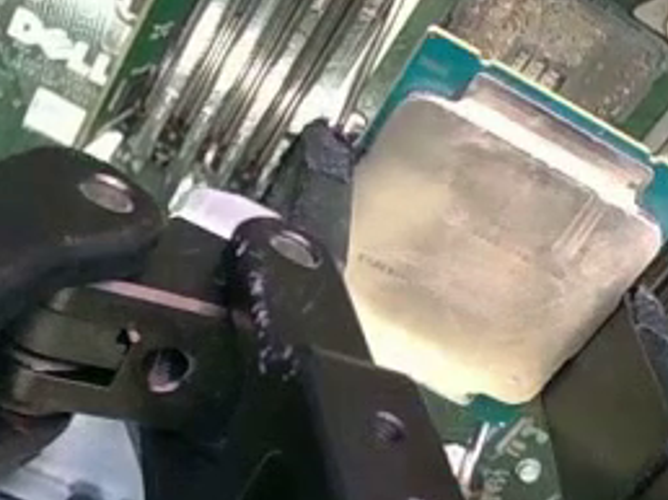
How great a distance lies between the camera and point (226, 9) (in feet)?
0.804

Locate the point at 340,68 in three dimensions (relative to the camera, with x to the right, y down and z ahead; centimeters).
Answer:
(0.2, -4.3, 25.2)

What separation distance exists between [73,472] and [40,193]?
26.5 cm

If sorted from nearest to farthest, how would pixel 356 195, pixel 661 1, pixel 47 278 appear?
pixel 47 278
pixel 356 195
pixel 661 1

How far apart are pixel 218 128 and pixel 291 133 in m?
0.018

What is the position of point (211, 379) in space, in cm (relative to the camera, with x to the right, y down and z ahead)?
(-1.3, 1.3, 10.7)

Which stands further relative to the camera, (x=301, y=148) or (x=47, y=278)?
(x=301, y=148)

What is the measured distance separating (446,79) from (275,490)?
6.7 cm

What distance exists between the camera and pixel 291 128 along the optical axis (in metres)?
0.260

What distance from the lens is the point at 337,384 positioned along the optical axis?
8.8 centimetres

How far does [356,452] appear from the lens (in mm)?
80

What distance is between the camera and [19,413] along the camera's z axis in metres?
0.099

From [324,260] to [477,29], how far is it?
0.142 metres

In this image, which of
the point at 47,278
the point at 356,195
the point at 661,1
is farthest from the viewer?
the point at 661,1

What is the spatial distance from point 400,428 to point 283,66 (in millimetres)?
177

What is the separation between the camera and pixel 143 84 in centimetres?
24.7

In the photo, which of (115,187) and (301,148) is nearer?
(115,187)

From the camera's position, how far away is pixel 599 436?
136 millimetres

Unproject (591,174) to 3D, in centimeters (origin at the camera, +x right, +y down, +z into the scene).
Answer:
(3.5, -1.0, 13.8)

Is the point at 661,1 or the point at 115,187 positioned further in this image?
the point at 661,1

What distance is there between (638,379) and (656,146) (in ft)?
0.439

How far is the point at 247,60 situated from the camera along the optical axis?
0.825 feet

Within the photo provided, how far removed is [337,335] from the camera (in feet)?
0.332
